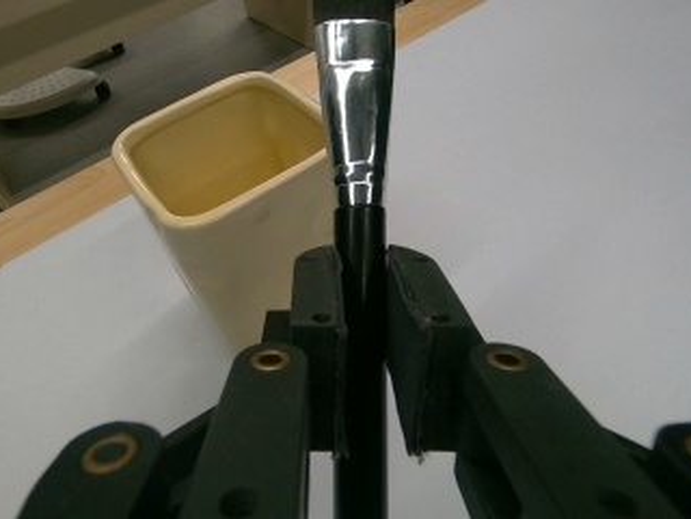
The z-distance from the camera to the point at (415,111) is 369 mm.
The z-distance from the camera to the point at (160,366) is 247 mm.
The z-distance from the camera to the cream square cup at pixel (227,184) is 243 mm.
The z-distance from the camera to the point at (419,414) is 78 mm.
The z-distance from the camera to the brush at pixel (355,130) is 92 mm.
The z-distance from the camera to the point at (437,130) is 351 mm.
